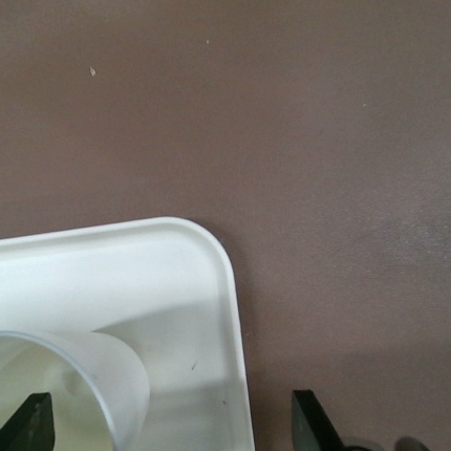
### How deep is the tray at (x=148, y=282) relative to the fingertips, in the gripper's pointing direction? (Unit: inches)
1.9 in

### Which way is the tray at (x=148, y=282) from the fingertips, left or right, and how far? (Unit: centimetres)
left 1.4 cm

